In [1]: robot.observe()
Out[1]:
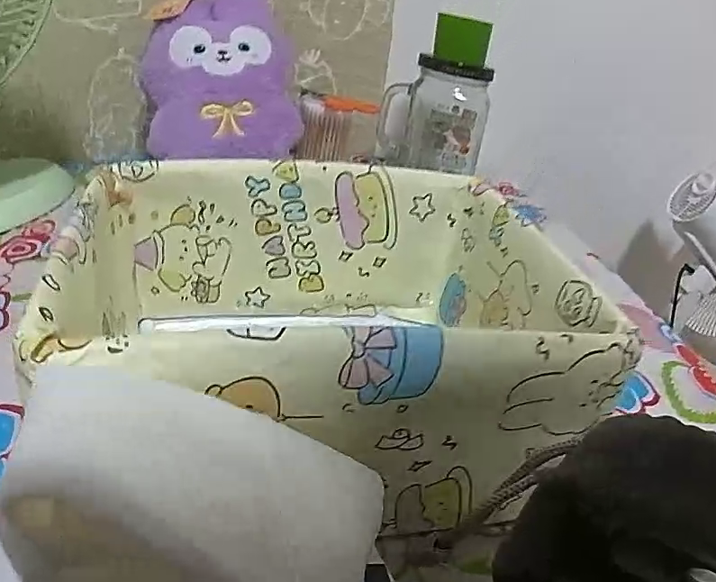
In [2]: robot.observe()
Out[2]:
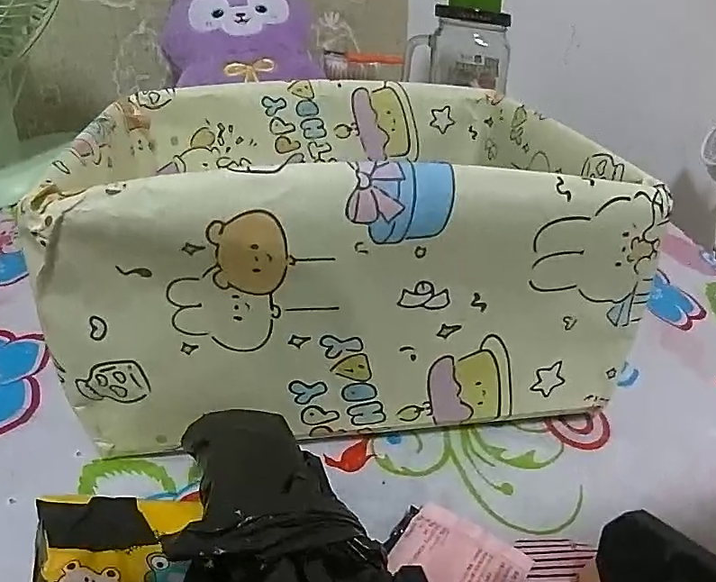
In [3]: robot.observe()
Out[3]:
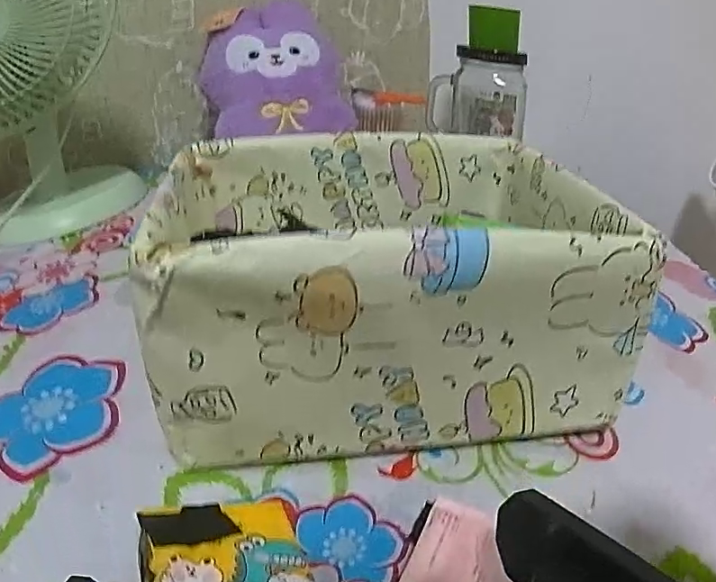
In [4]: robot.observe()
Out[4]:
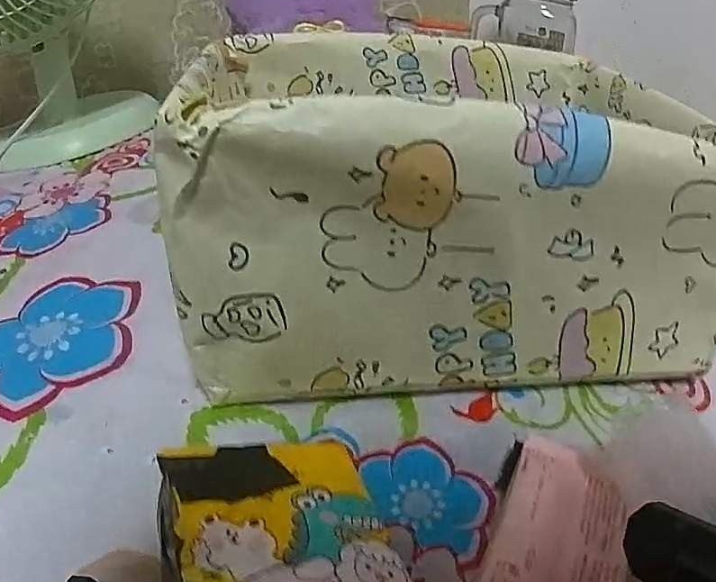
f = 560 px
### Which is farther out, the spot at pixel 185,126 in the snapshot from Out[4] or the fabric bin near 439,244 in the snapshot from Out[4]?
the fabric bin near 439,244 in the snapshot from Out[4]

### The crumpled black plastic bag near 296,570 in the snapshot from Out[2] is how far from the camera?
99 millimeters

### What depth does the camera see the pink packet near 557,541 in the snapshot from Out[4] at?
128 millimeters

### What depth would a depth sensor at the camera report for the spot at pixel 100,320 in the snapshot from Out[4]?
217 millimeters

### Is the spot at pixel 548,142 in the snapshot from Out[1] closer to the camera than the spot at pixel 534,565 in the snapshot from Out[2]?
nope

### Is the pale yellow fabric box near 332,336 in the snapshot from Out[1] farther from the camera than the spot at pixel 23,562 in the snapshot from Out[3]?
nope

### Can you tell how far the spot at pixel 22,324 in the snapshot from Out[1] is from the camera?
128 millimeters

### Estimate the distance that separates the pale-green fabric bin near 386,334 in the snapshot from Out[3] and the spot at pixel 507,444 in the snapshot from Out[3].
89 millimeters

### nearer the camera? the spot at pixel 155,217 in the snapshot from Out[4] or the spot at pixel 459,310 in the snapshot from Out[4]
the spot at pixel 459,310 in the snapshot from Out[4]

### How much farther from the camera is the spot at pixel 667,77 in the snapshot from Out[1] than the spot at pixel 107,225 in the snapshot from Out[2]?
556 millimeters

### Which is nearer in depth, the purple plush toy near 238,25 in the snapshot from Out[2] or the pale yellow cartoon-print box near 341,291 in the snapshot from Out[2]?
the pale yellow cartoon-print box

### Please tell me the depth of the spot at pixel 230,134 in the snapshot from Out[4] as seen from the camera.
118 millimeters

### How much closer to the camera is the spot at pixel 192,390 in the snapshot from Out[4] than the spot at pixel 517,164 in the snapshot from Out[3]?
123 millimeters

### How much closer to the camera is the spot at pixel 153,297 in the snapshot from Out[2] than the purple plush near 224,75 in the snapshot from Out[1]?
312 millimeters

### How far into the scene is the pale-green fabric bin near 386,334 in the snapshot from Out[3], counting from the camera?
182 millimeters

